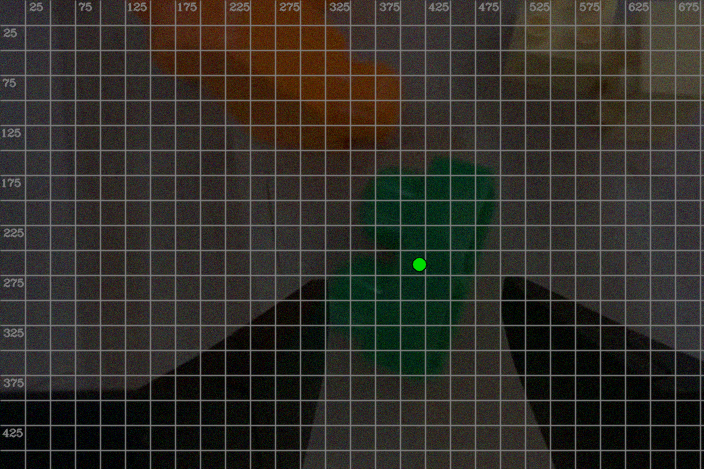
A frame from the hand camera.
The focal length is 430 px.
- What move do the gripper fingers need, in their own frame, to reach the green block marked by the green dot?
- 1mm left, 4mm up, 14mm forward.
